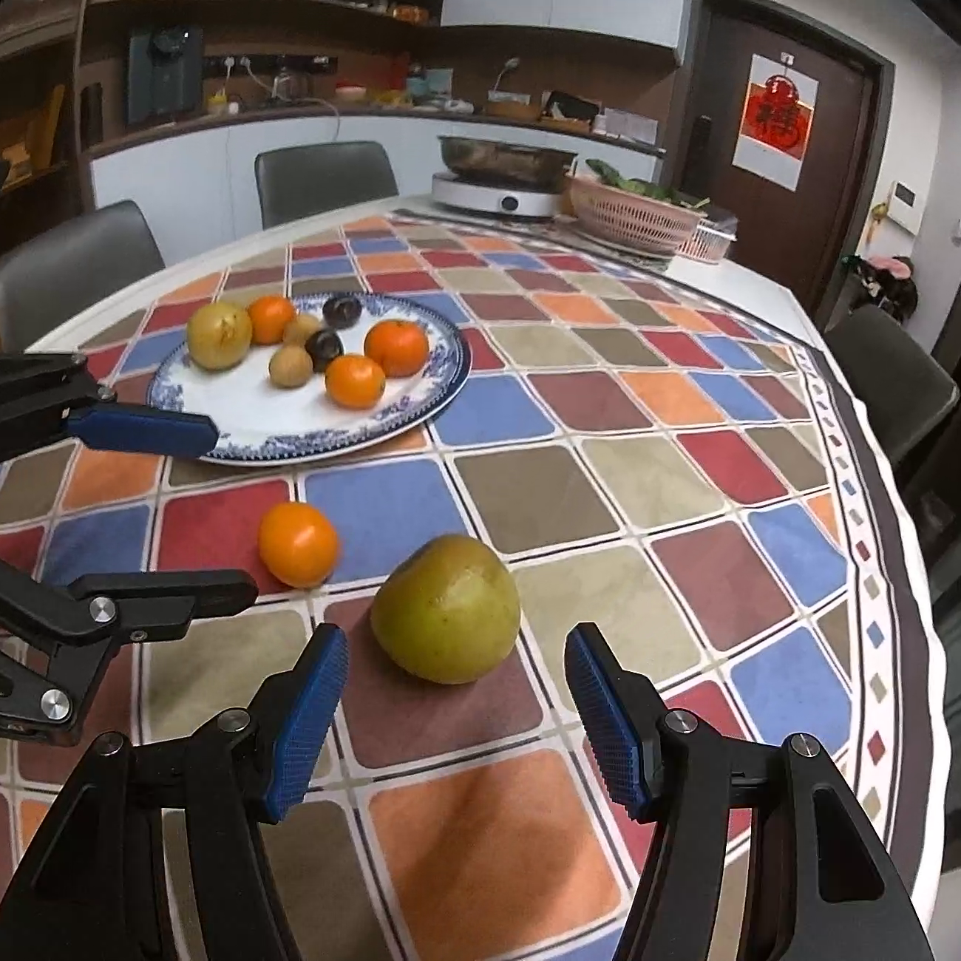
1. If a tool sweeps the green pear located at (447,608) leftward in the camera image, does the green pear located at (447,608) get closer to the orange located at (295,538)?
yes
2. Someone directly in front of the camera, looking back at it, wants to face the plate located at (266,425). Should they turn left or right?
right
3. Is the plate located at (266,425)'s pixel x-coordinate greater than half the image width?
no
